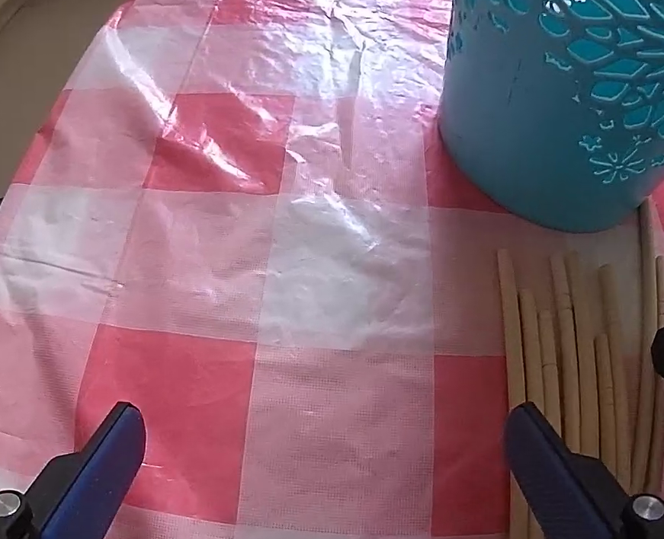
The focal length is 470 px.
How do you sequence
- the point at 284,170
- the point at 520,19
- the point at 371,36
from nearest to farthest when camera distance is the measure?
the point at 520,19 < the point at 284,170 < the point at 371,36

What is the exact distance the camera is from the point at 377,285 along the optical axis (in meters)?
0.154

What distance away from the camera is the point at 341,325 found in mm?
147

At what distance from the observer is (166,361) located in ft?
0.453

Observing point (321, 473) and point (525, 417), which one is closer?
point (525, 417)

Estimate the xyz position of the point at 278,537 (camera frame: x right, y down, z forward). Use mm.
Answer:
(-14, 74, 115)

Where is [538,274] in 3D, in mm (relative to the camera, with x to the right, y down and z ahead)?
(74, 2, 157)

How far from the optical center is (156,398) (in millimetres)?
132

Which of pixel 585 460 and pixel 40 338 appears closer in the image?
pixel 585 460

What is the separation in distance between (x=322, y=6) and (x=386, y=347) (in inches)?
7.52

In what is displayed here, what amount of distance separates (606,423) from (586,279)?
0.177ft

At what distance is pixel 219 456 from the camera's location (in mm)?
125

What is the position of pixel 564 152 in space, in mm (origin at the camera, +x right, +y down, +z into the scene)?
(73, -37, 131)

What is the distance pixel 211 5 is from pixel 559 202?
20.8cm

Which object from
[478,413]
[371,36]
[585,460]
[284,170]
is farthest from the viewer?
[371,36]

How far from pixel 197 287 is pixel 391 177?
0.270 feet

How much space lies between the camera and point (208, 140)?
7.14 inches

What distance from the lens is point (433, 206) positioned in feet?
0.556

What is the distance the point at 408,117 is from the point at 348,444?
134 millimetres

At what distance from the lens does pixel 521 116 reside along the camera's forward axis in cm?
13.2

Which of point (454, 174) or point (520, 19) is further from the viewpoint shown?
point (454, 174)

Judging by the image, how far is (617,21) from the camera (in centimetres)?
8.4
